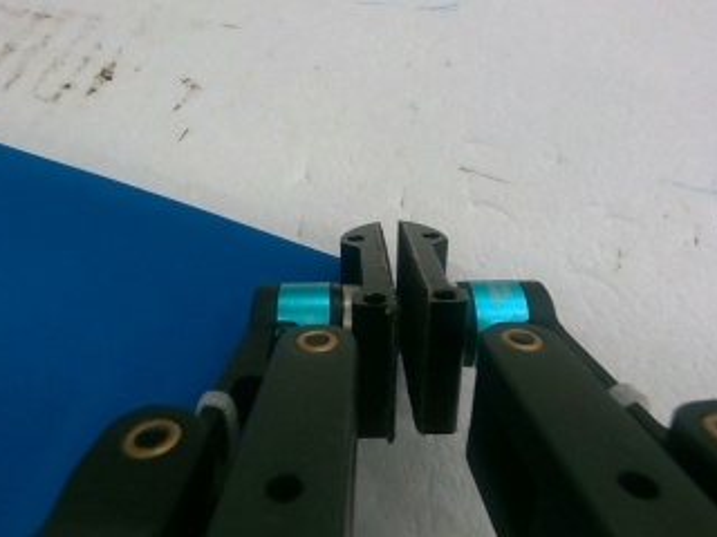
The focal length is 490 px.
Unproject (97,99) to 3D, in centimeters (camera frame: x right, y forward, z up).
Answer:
(-8.6, 15.7, 5.6)

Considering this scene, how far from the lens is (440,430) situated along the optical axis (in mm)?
87

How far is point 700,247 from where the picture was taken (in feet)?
0.396

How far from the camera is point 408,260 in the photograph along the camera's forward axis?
0.093 metres

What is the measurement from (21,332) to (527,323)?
4.16 inches

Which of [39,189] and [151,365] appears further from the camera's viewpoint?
[39,189]

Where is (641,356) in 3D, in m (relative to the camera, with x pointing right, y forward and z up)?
(0.062, 0.109, -0.019)

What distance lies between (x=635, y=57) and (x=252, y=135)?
12.0cm

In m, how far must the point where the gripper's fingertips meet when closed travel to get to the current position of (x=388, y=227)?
0.023

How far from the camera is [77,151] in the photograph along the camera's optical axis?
146 mm

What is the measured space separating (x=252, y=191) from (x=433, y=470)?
8.5 cm

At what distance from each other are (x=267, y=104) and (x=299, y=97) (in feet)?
0.033

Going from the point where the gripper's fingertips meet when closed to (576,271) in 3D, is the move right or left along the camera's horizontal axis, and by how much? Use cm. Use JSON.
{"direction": "right", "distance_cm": 4.8}

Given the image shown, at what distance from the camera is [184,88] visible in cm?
15.7

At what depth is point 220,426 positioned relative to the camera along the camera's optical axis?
62 mm

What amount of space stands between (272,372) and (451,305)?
0.031 meters

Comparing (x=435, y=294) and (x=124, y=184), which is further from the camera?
(x=124, y=184)

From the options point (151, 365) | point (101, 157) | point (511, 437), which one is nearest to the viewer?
point (511, 437)

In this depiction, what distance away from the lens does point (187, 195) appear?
0.136 metres

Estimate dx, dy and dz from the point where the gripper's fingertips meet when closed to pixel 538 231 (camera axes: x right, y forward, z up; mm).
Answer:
(41, 12, 16)

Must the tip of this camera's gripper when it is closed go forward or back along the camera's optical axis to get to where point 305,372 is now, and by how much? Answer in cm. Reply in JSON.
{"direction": "back", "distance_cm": 4.8}

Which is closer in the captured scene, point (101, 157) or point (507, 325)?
point (507, 325)

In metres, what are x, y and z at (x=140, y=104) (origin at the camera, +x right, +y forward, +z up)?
(-0.071, 0.154, 0.053)

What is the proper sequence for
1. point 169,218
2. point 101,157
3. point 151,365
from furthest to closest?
point 101,157 → point 169,218 → point 151,365

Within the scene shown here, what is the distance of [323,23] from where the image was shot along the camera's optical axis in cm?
16.9

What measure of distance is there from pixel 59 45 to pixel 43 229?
9.2 cm

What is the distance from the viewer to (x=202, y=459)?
0.177ft
